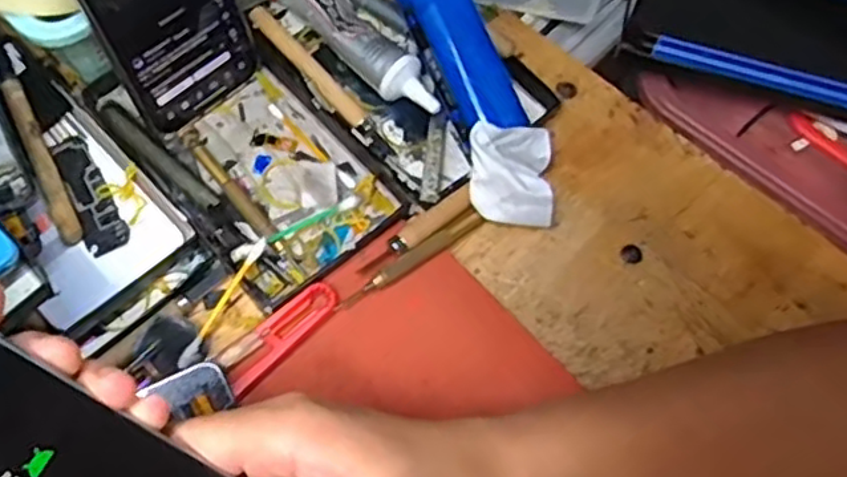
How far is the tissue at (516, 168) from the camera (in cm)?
41.3
